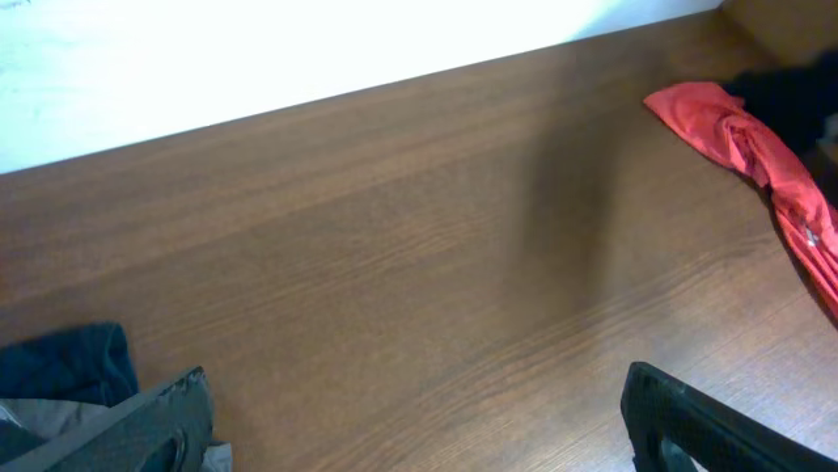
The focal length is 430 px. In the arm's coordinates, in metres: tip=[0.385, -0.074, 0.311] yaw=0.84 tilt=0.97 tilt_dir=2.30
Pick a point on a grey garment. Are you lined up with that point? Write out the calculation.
Grey garment: at (47, 418)
Going straight down, the gripper lands at: (359, 450)
Error right in the image ≈ -0.232 m
Error up in the image ≈ 0.016 m
Image right, in the arm's axes = (cos(yaw), sin(yaw)) = (cos(0.84), sin(0.84)) = (0.667, 0.745)
Image up, in the arm's axes = (-sin(yaw), cos(yaw)) = (-0.745, 0.667)
Move = error right × image right + error up × image up = -0.232 × (0.667, 0.745) + 0.016 × (-0.745, 0.667) = (-0.167, -0.162) m
New position = tip + move = (0.385, -0.074) + (-0.167, -0.162) = (0.218, -0.236) m
Distance to move = √((-0.167)² + (-0.162)²) = 0.233 m
Lined up (within 0.02 m)? 0.233 ≥ 0.02, so no
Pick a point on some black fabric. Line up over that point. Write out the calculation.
Black fabric: at (71, 365)
Going straight down, the gripper lands at: (359, 450)
Error right in the image ≈ -0.243 m
Error up in the image ≈ 0.058 m
Image right, in the arm's axes = (cos(yaw), sin(yaw)) = (cos(0.84), sin(0.84)) = (0.667, 0.745)
Image up, in the arm's axes = (-sin(yaw), cos(yaw)) = (-0.745, 0.667)
Move = error right × image right + error up × image up = -0.243 × (0.667, 0.745) + 0.058 × (-0.745, 0.667) = (-0.205, -0.142) m
New position = tip + move = (0.385, -0.074) + (-0.205, -0.142) = (0.180, -0.216) m
Distance to move = √((-0.205)² + (-0.142)²) = 0.249 m
Lined up to begin with (within 0.02 m)? 0.249 ≥ 0.02, so no
